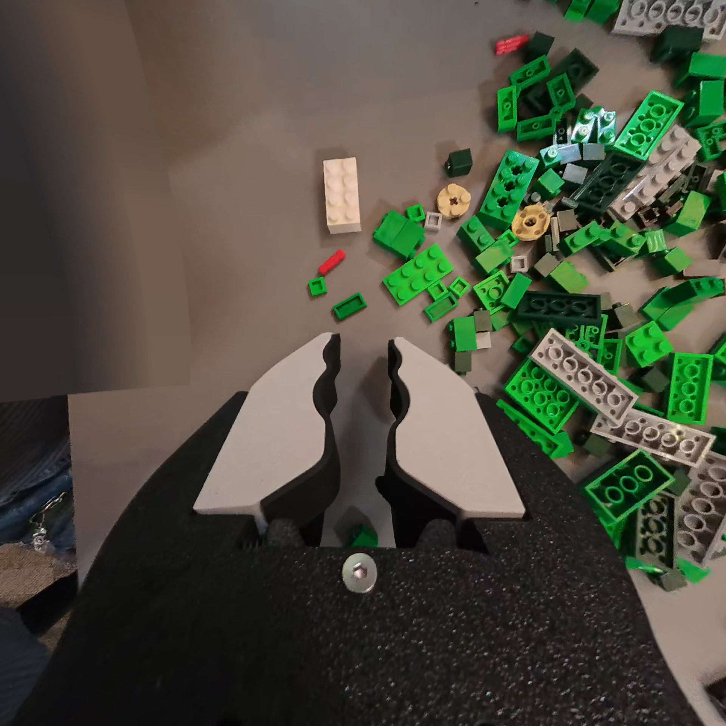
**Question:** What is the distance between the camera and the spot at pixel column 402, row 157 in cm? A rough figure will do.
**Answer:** about 16 centimetres

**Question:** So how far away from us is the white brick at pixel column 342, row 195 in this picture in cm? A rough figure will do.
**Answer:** about 15 centimetres

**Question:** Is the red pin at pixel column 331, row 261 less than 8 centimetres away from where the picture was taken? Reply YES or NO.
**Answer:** NO

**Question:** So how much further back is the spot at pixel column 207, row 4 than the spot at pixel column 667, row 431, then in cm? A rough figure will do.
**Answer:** about 3 centimetres

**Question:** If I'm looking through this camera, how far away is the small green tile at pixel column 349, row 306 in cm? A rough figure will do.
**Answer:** about 15 centimetres

